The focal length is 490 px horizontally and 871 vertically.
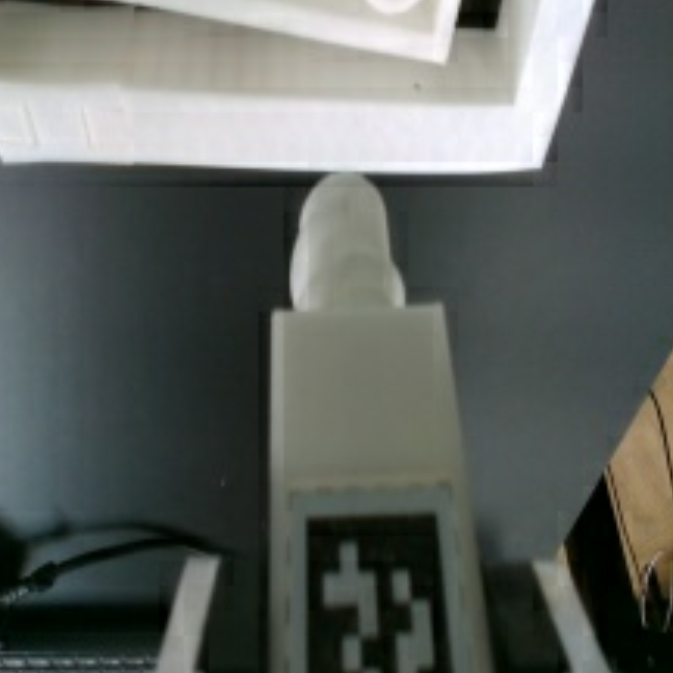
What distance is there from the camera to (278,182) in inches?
9.80

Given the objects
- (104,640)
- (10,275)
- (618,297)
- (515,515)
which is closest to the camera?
(10,275)

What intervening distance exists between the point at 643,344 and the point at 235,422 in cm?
27.8

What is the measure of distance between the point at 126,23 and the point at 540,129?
0.560 feet

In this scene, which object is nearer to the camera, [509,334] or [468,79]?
[468,79]

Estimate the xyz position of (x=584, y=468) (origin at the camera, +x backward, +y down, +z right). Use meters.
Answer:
(-0.403, 0.061, 0.202)

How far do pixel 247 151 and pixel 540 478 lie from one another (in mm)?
308

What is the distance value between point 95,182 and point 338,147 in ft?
0.415

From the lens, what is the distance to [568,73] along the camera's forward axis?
0.637 feet

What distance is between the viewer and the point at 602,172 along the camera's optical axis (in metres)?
0.258

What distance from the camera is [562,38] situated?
187mm

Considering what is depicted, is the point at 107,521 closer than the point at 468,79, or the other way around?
the point at 468,79

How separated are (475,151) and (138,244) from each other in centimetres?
17.5

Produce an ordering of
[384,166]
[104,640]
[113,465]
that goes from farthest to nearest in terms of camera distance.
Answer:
[104,640], [113,465], [384,166]

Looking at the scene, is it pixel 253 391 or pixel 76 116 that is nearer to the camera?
pixel 76 116

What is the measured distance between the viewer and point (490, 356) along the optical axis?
326 mm

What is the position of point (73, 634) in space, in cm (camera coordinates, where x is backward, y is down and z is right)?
(-50.0, 16.9, -26.5)

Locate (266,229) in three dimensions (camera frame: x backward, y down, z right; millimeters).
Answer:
(-264, -33, -38)

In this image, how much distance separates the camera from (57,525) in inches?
15.64

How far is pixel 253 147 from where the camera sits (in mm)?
202

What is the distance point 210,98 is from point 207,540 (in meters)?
0.285

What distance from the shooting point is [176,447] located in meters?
0.355

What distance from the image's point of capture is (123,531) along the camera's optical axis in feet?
1.341
